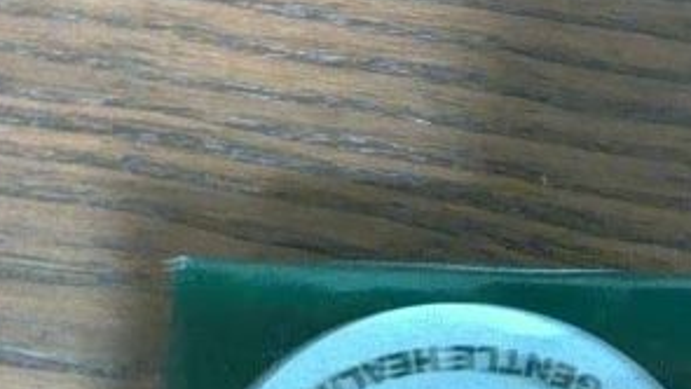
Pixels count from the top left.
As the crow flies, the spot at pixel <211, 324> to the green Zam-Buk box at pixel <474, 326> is 2.8 cm.
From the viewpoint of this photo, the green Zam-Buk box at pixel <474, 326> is 7.7 cm away.
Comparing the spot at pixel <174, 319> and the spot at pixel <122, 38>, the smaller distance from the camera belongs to the spot at pixel <174, 319>.
